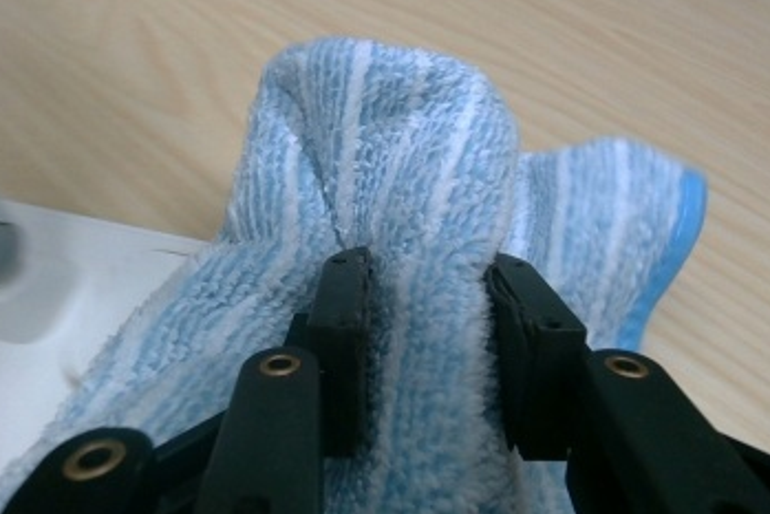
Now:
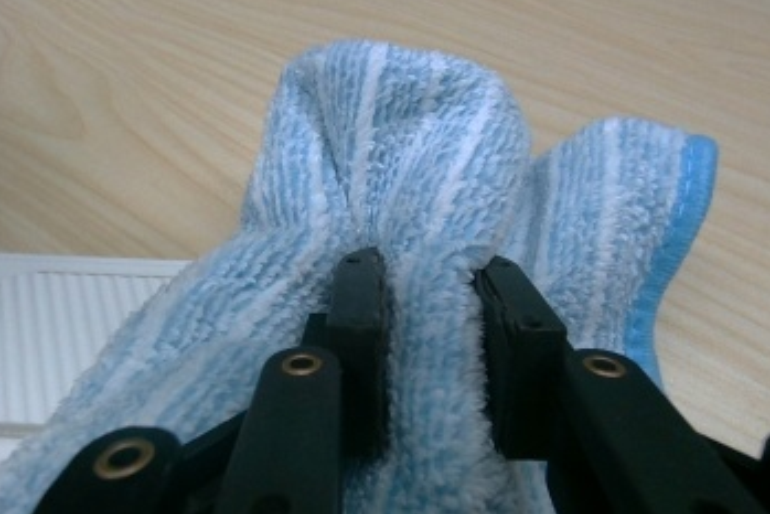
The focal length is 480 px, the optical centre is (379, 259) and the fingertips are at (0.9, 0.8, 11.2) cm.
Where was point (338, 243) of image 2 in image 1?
[478, 253]
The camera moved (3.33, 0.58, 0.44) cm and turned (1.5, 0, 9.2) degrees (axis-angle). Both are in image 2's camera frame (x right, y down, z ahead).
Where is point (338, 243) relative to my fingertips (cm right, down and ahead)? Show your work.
Match in image 1: (478, 253)
Lens distortion: small
With the camera's turn undone = (478, 253) rotated by (-1.5, 0, -9.2) degrees = (477, 250)
Disparity in x = 477 − 338 = 139 px
Pixels from centre = 477 − 379 = 98 px
Depth = (focal length × move right − pixels from centre × move ahead) ÷ disparity = (480 × 3.33 − 98 × 0.44) ÷ 139 = (1598.4 − 43.12) ÷ 139 = 1555.28 ÷ 139 = 11.2 cm
Right of the camera = (x − centre x) × depth ÷ focal length = (338 − 379) × 11.2 ÷ 480 = -1.0 cm
Down from the camera = (y − centre y) × depth ÷ focal length = (243 − 259) × 11.2 ÷ 480 = -0.4 cm
From the fingertips = (right, down, depth) − fingertips = (-1.0, -0.4, 11.2) − (0.9, 0.8, 11.2) = (-1.9, -1.2, 0.0) cm
If I closed now, would that point be between the fingertips? maybe
